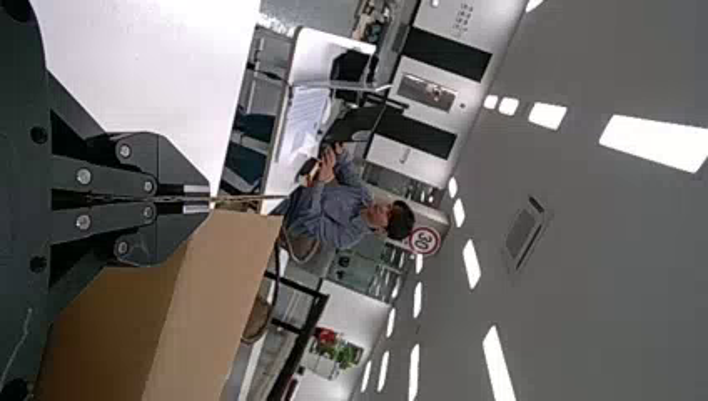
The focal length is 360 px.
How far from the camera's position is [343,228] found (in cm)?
200.2

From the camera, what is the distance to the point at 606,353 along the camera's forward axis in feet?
7.550

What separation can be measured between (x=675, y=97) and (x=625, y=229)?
101.2 cm

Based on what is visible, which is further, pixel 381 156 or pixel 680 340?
pixel 381 156

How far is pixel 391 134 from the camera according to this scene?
27.897ft

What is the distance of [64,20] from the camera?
10.14 inches

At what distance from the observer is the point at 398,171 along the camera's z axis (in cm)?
882.4

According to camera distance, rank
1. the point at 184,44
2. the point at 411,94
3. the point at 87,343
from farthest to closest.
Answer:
the point at 411,94 > the point at 184,44 > the point at 87,343

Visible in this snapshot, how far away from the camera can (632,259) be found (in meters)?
2.400

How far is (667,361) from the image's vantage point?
1894mm

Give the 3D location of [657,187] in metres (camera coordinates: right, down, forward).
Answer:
(2.047, -0.073, 2.424)

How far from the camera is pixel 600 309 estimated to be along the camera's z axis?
2.507m

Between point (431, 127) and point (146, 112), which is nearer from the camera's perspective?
point (146, 112)

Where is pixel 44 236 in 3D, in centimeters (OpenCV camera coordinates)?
(-8.4, 1.0, 9.7)

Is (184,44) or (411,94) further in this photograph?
(411,94)

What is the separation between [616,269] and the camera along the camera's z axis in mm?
2494

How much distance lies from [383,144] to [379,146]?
90 mm

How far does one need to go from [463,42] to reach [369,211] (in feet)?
22.926

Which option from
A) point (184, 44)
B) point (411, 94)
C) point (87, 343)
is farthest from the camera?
point (411, 94)

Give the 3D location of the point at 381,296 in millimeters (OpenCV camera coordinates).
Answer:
(699, 2562, 9449)

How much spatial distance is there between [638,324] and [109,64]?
279.6 cm

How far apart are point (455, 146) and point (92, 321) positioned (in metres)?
8.636

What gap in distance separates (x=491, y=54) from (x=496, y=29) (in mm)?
492
